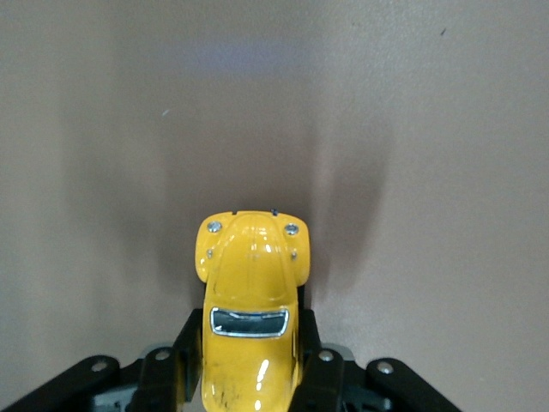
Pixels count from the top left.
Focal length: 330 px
Measured in 3D, the distance from point 379,245 to the yellow beetle car located at 250,292 is 0.060 metres.
Of the yellow beetle car located at 250,292 and point 500,356, the camera is farther from point 500,356.
distance from point 283,178 to point 52,336 is roughly 0.137 metres
From point 54,115 to point 310,336 it is 0.139 metres.
From the lens, point 54,115 is about 0.138 metres away.
In camera coordinates, point 379,245 has a depth of 0.145 metres.
The estimated depth of point 310,336 from the camera is 0.131 metres.
